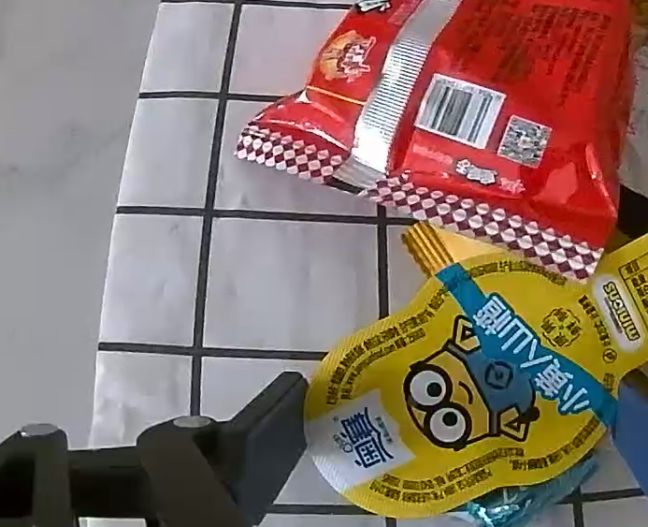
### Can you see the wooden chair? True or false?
false

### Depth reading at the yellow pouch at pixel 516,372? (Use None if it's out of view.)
approx. 14.1 centimeters

